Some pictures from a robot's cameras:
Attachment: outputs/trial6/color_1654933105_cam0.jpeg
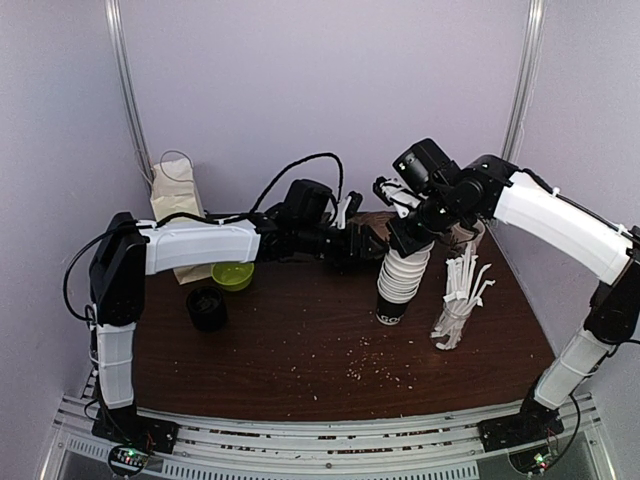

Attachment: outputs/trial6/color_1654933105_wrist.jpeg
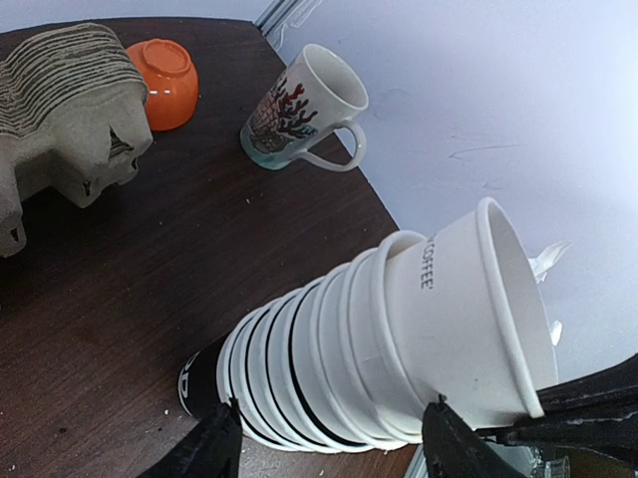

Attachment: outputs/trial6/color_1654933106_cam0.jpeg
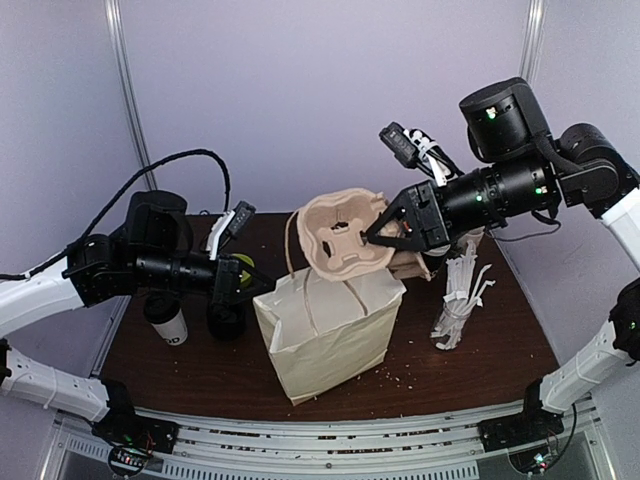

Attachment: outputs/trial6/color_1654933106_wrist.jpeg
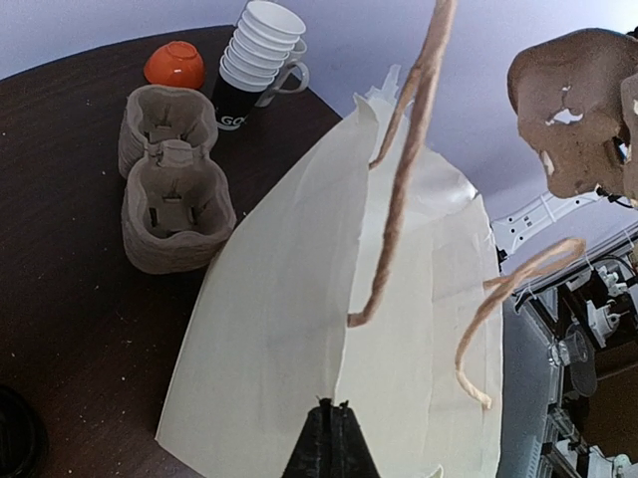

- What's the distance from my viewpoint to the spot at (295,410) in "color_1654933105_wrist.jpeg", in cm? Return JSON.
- {"estimate_cm": 12.6}
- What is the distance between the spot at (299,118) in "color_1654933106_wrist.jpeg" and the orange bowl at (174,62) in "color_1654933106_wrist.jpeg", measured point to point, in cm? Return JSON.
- {"estimate_cm": 27.0}
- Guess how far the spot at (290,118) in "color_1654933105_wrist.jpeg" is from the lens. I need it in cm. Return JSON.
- {"estimate_cm": 32.5}
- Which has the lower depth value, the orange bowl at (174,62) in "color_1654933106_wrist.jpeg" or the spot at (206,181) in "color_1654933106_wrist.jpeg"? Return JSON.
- {"estimate": "spot at (206,181) in \"color_1654933106_wrist.jpeg\""}
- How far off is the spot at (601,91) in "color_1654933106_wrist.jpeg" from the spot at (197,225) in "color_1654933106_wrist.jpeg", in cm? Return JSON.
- {"estimate_cm": 35.3}
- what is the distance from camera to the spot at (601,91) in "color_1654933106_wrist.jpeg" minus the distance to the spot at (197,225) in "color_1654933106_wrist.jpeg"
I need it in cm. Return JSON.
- {"estimate_cm": -22.9}
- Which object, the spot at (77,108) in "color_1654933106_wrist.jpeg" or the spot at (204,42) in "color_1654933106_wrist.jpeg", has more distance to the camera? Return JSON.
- {"estimate": "spot at (204,42) in \"color_1654933106_wrist.jpeg\""}
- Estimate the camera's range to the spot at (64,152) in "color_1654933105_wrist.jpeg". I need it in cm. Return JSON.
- {"estimate_cm": 16.1}
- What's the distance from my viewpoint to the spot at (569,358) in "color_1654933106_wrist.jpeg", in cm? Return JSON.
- {"estimate_cm": 69.1}
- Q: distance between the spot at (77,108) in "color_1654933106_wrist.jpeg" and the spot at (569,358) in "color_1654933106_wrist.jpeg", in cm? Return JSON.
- {"estimate_cm": 117.0}
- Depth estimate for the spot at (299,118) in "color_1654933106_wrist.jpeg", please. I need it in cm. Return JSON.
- {"estimate_cm": 63.9}
